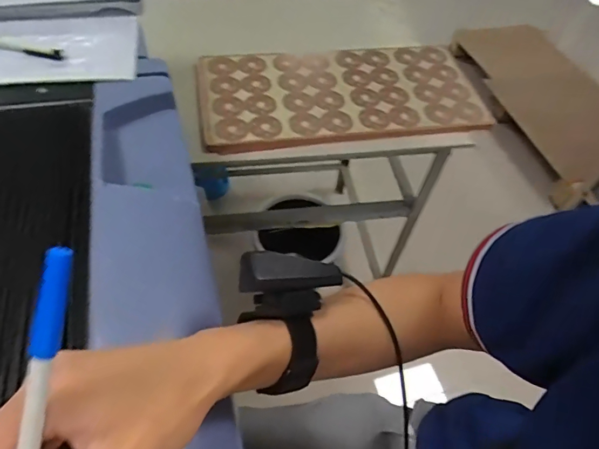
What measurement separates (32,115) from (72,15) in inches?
6.20

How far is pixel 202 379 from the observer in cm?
24.8

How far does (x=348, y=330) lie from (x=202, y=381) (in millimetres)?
113

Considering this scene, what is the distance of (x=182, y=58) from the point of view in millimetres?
1254

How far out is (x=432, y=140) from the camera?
0.749 metres

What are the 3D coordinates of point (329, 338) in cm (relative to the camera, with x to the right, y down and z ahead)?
(2.2, 8.1, 30.8)

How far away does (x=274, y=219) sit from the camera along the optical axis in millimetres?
889

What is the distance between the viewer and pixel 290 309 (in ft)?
0.964

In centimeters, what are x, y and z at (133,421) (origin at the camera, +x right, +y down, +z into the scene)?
(-8.0, 9.4, 20.6)

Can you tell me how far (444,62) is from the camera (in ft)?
2.872

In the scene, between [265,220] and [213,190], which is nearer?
[265,220]

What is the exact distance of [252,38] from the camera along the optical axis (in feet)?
4.262

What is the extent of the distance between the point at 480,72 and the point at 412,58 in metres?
1.329

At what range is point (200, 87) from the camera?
767mm

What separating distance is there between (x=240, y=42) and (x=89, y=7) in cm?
87.2

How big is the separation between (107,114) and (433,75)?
25.44 inches

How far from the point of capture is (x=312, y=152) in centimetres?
72.5

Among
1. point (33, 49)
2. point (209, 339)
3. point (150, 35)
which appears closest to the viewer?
point (209, 339)

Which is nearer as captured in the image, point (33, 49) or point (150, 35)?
point (33, 49)

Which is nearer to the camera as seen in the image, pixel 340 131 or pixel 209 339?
pixel 209 339

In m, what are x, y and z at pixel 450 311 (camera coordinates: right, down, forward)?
(0.124, 0.072, 0.356)

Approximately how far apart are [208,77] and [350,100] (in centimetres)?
26.7

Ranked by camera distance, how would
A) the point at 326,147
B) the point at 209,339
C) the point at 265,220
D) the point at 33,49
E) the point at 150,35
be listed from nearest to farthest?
1. the point at 209,339
2. the point at 33,49
3. the point at 326,147
4. the point at 265,220
5. the point at 150,35
